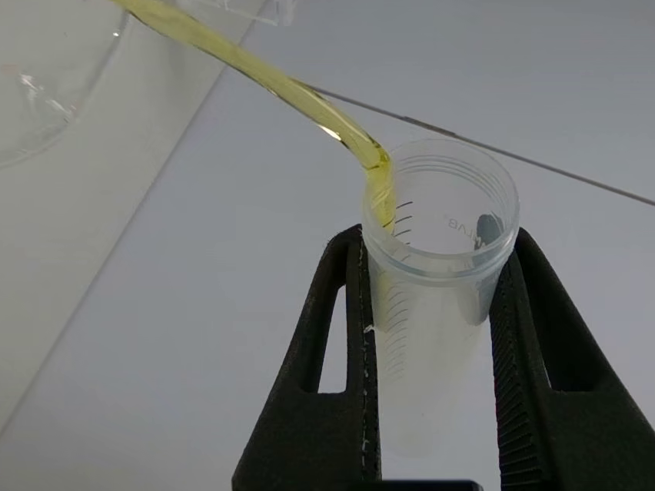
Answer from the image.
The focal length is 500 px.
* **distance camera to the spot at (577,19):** 46.4 cm.
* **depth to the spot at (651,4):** 47.2 cm.
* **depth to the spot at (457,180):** 16.0 cm.
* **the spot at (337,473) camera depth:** 9.3 cm.
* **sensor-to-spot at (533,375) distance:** 10.5 cm.
